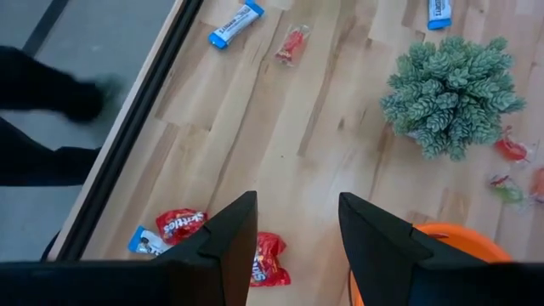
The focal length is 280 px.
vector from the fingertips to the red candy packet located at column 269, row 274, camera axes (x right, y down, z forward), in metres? (-0.017, 0.134, 0.243)
